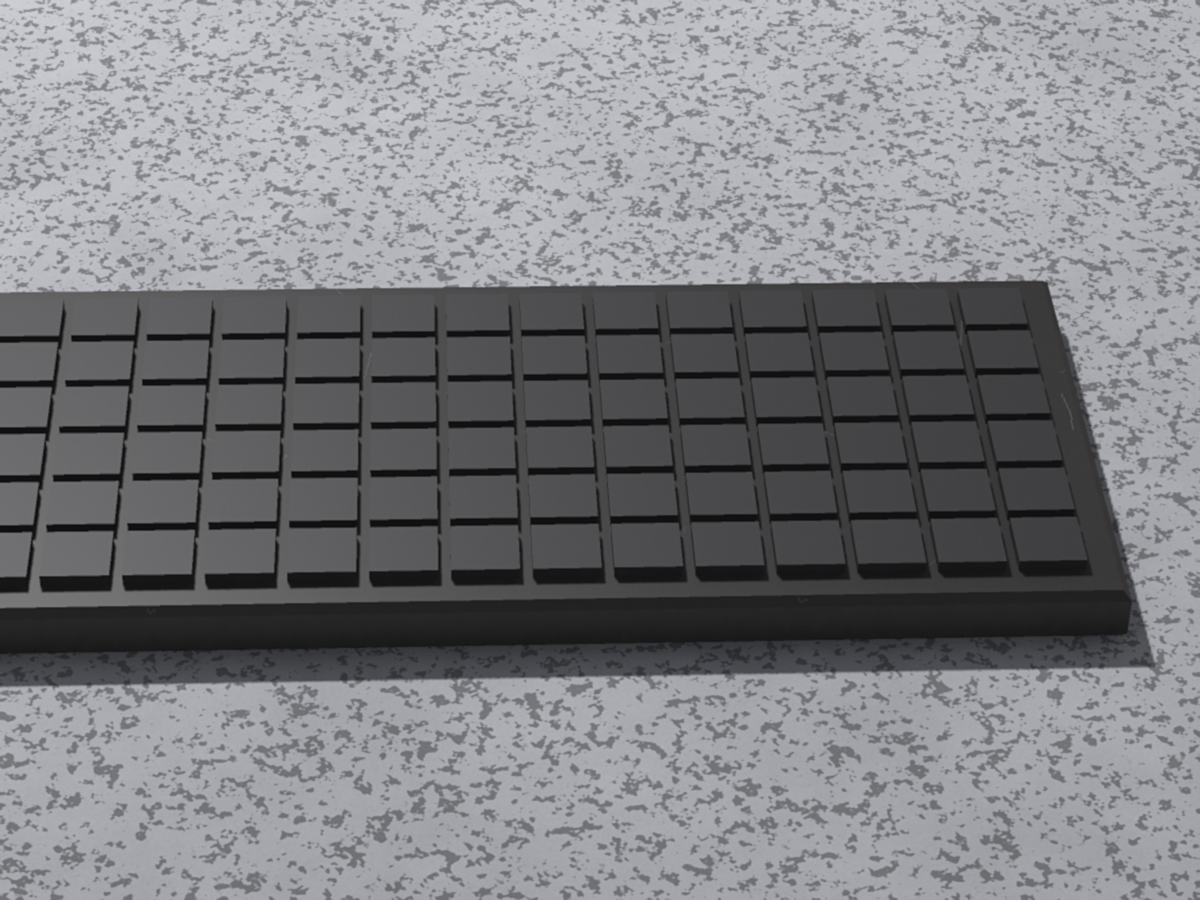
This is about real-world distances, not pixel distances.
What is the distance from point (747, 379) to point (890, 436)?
1.70 inches

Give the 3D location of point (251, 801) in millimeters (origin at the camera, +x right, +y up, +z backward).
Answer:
(-77, -78, -743)

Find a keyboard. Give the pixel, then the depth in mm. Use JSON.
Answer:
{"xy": [545, 467], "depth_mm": 812}

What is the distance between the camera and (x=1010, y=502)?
0.80 m

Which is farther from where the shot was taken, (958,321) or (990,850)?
(958,321)

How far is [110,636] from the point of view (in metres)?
0.78

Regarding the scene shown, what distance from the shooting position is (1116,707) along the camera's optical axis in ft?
2.54

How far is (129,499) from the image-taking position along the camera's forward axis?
79.9 centimetres

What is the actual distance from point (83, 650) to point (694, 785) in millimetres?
146

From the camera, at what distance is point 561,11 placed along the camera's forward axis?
101.6 cm

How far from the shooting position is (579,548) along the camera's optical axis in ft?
2.58

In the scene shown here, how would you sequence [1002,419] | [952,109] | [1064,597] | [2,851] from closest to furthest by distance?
[2,851] < [1064,597] < [1002,419] < [952,109]

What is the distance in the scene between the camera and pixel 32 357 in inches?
33.20

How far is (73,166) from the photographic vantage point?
3.096ft

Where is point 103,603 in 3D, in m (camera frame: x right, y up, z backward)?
(-0.114, -0.035, -0.773)

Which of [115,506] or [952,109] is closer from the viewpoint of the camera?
[115,506]

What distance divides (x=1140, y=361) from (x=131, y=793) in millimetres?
297

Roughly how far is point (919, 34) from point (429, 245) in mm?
184
